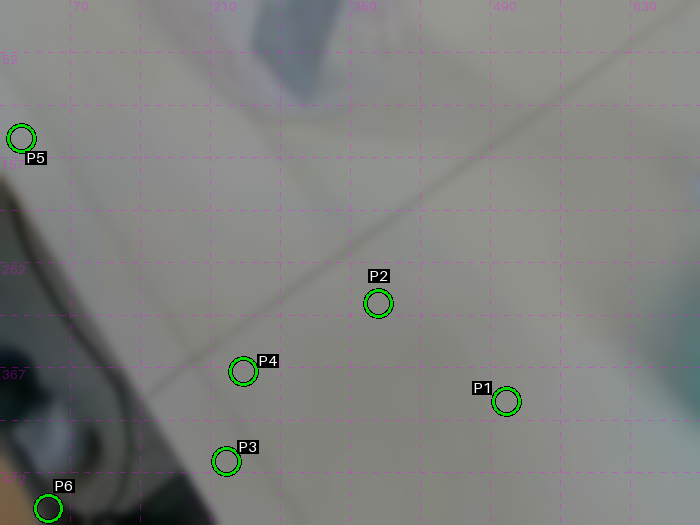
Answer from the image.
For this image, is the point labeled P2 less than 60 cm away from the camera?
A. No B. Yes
B. Yes
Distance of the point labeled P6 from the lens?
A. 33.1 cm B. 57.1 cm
B. 57.1 cm
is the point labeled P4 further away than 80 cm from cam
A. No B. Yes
A. No
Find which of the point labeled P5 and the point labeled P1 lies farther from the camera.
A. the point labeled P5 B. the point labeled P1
A. the point labeled P5
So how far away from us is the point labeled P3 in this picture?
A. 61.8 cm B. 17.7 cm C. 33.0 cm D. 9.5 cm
C. 33.0 cm
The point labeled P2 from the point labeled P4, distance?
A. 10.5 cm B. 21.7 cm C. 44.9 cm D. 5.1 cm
D. 5.1 cm
